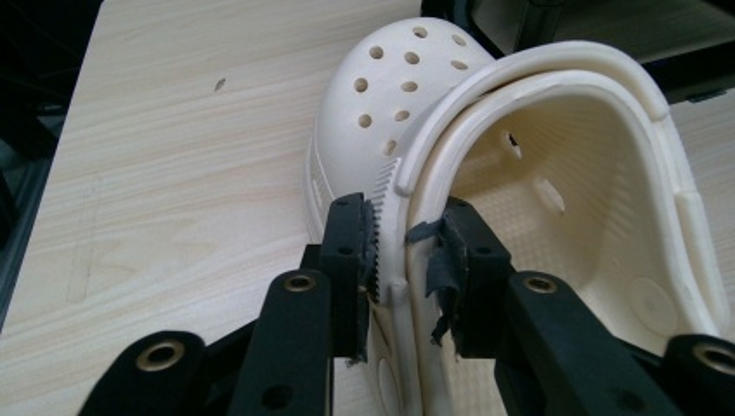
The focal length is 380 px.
Prompt: Which is nearer to the camera, would you say: the surface at (136, 122) or the surface at (238, 186)? Return JSON.
Response: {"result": "surface at (238, 186)"}

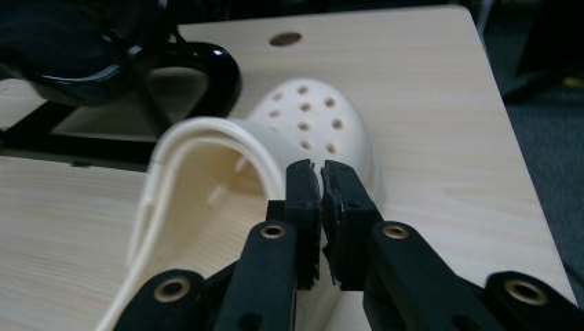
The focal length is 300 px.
Prompt: Which is nearer to the camera, would you say: the surface at (194, 25) or the surface at (105, 151)? Return JSON.
Response: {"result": "surface at (105, 151)"}

